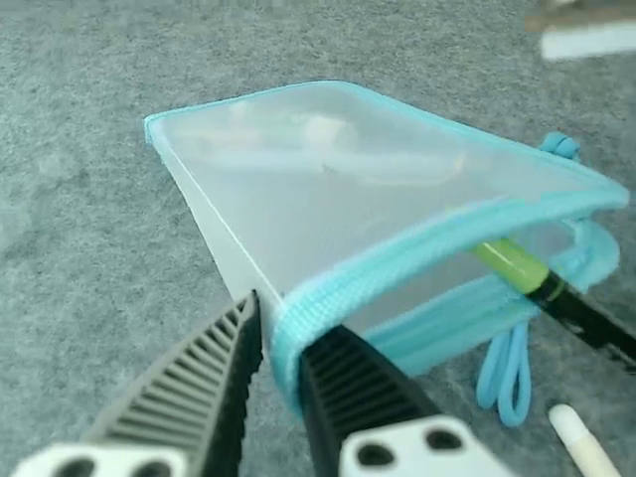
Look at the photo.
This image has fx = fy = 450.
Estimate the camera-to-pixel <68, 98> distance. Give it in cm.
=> That's 32.5 cm.
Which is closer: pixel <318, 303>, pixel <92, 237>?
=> Pixel <318, 303>, by the look of it.
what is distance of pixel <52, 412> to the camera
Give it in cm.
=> Approximately 20.8 cm.
